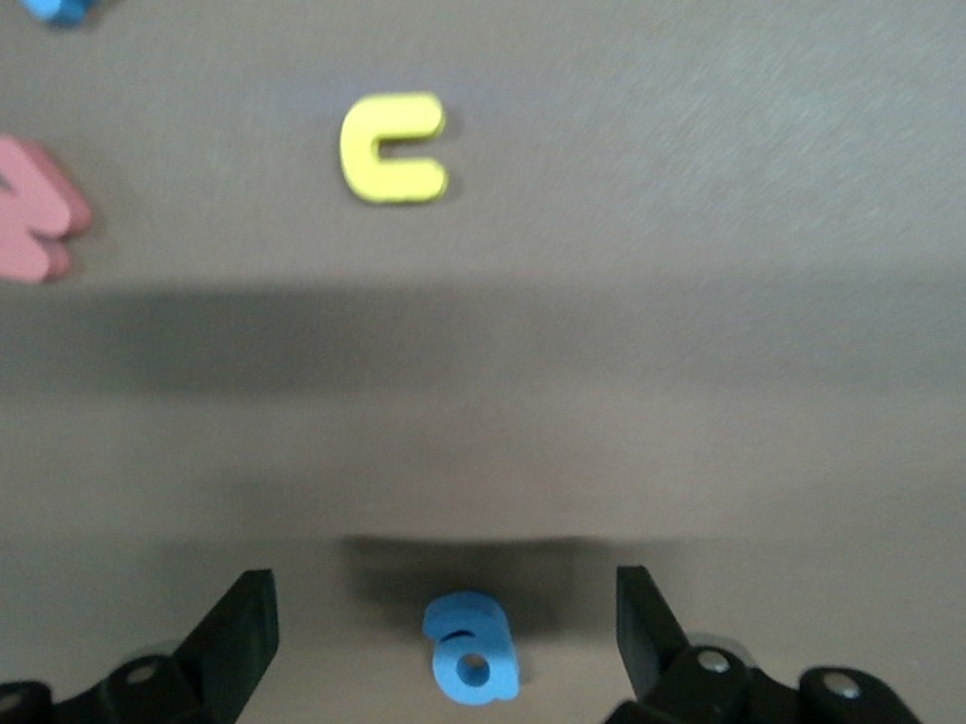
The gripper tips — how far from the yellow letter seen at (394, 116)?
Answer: I'd put it at 121 mm.
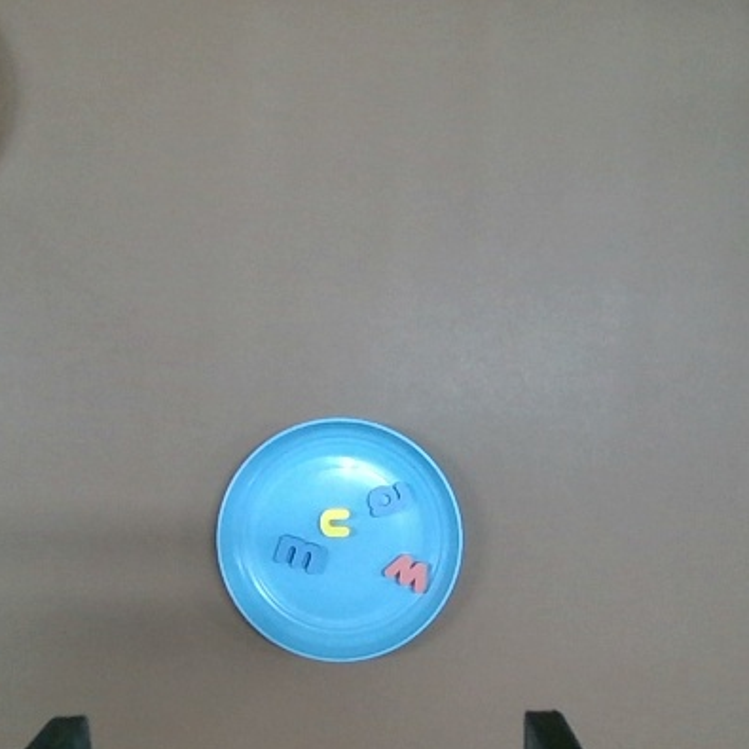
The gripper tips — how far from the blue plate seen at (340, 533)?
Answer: I'd put it at 443 mm.
